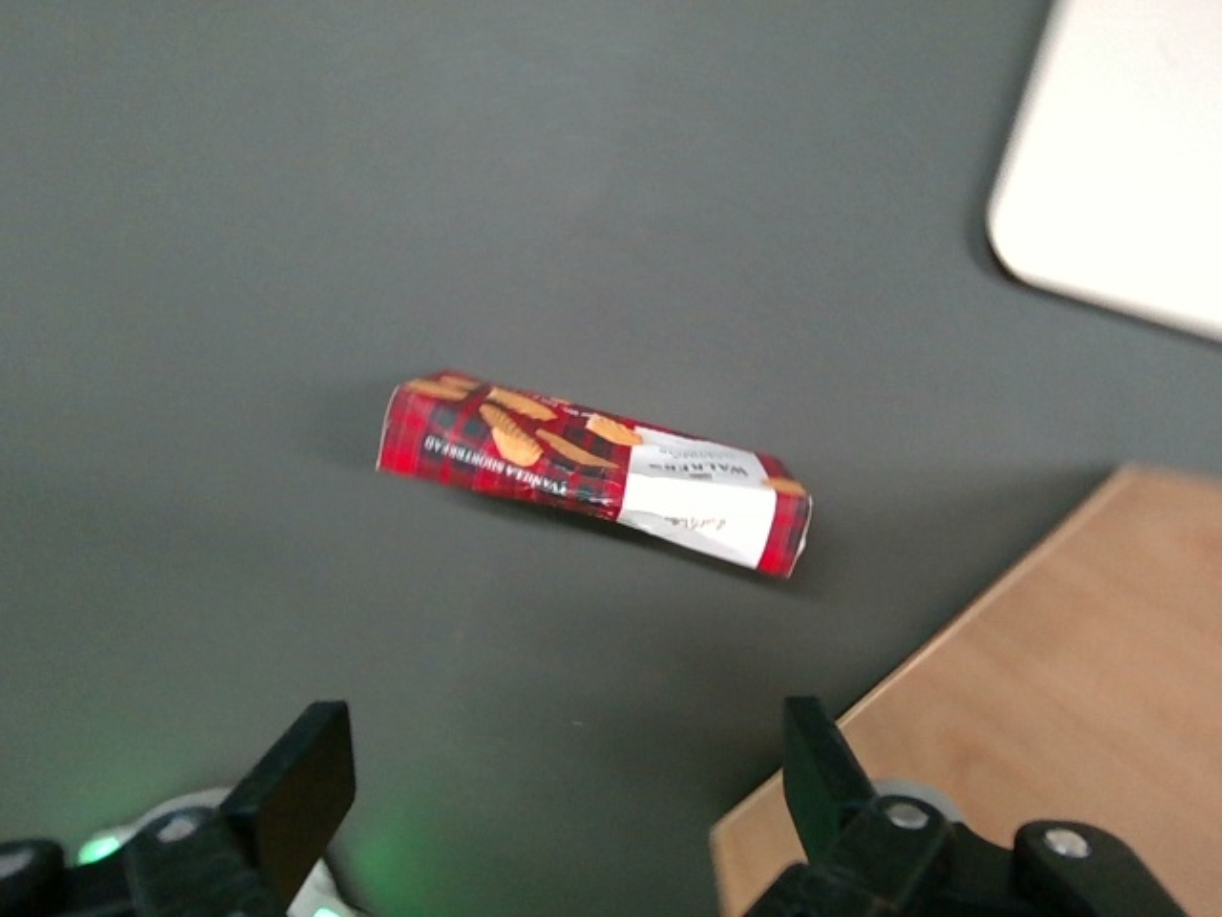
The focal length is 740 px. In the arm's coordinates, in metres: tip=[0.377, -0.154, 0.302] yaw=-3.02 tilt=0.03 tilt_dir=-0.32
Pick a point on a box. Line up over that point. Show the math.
Box: at (590, 470)
Where the gripper would land: (598, 515)
Gap right in the picture ≈ -0.004 m
Gap up in the picture ≈ 0.021 m
Picture right, in the arm's axes = (cos(yaw), sin(yaw)) = (cos(-3.02), sin(-3.02)) = (-0.993, -0.121)
Picture up, in the arm's axes = (-sin(yaw), cos(yaw)) = (0.121, -0.993)
Move = gap right × picture right + gap up × picture up = -0.004 × (-0.993, -0.121) + 0.021 × (0.121, -0.993) = (0.007, -0.020) m
Goal = tip + move = (0.377, -0.154) + (0.007, -0.020) = (0.384, -0.174) m
Distance to move = √(0.007² + (-0.020)²) = 0.021 m
Lined up before the move (within 0.02 m)? 0.021 ≥ 0.02, so no
